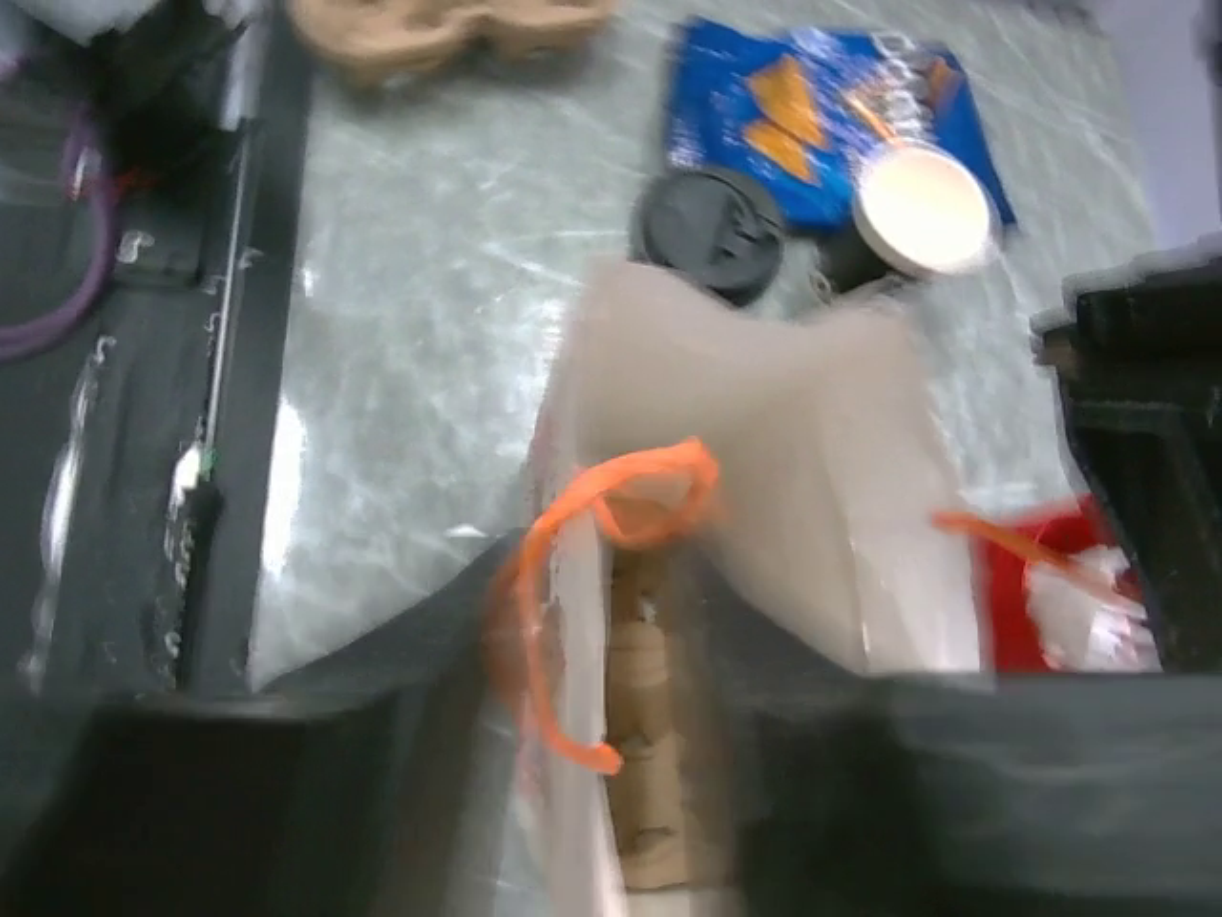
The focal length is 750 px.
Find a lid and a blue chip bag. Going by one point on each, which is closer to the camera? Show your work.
Lid: at (711, 224), depth: about 41.9 cm
Blue chip bag: at (787, 109), depth: about 57.3 cm
Depths: 41.9 < 57.3
Answer: lid
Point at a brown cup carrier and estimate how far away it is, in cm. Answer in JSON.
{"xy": [375, 39], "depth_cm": 46.7}
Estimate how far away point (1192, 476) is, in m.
0.151
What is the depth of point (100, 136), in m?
0.440
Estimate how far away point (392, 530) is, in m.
0.449
